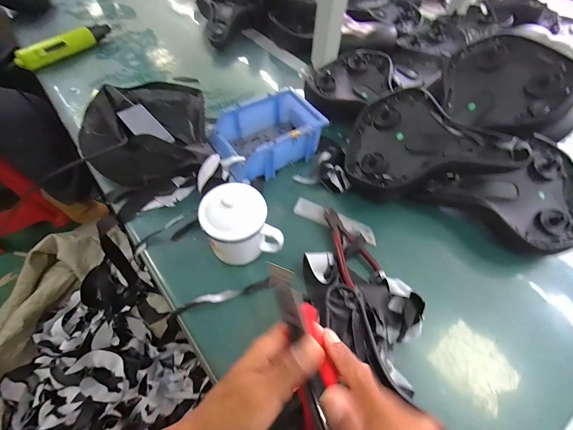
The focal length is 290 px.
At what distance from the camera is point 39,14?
91.1 cm

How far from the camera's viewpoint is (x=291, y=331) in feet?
0.751

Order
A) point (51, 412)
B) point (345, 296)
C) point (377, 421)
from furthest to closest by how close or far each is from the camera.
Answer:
point (51, 412) > point (345, 296) > point (377, 421)

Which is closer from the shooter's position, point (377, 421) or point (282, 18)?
point (377, 421)

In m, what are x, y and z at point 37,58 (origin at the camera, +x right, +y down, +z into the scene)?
(-0.583, -0.366, 0.670)

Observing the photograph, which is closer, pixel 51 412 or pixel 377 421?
pixel 377 421

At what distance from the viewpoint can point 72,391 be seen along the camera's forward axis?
2.143 feet

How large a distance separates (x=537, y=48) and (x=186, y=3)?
46.41 inches

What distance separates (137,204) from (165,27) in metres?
0.766

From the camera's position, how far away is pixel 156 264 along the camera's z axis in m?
0.414

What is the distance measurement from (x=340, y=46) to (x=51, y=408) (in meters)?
1.045

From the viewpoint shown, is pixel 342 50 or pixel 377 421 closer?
pixel 377 421

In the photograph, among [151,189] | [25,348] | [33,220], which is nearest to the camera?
[151,189]

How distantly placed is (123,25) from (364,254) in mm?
942

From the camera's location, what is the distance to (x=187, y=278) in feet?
1.329

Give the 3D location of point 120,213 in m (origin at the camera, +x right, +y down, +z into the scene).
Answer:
(-0.258, -0.003, 0.446)

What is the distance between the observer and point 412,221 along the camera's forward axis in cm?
48.6

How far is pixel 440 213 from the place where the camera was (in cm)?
48.1

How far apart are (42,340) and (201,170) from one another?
615 mm

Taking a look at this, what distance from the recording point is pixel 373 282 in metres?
0.389

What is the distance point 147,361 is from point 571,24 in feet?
4.884

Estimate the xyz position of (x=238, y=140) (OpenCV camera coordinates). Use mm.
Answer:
(-91, -141, 543)

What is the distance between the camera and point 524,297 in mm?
394
